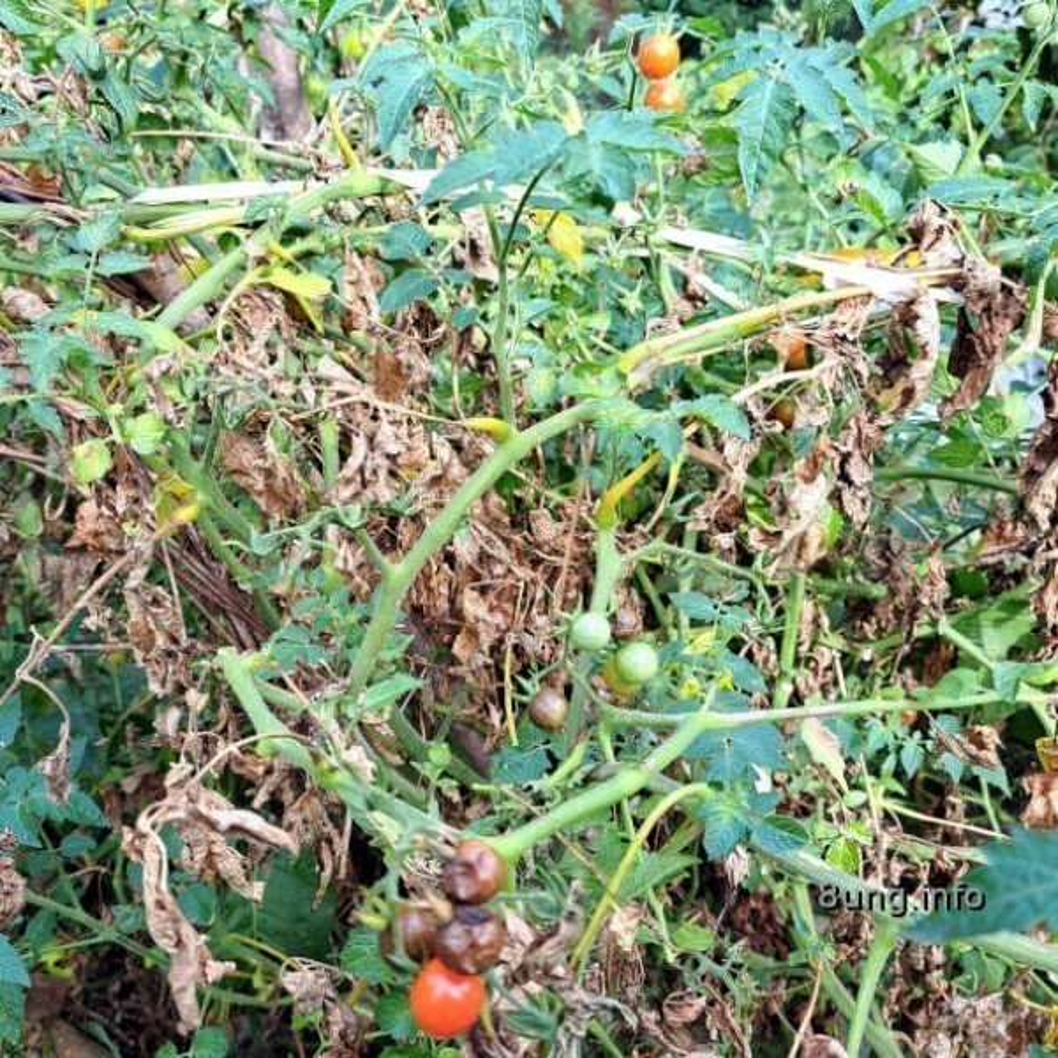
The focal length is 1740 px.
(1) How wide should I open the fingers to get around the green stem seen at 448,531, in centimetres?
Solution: 0.9
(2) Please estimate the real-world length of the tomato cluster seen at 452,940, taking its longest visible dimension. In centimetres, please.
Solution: 6.2
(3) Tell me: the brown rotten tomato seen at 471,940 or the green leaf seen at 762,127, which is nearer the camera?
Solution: brown rotten tomato
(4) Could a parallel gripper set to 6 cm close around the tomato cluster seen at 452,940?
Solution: yes
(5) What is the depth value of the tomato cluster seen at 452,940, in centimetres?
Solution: 52.6
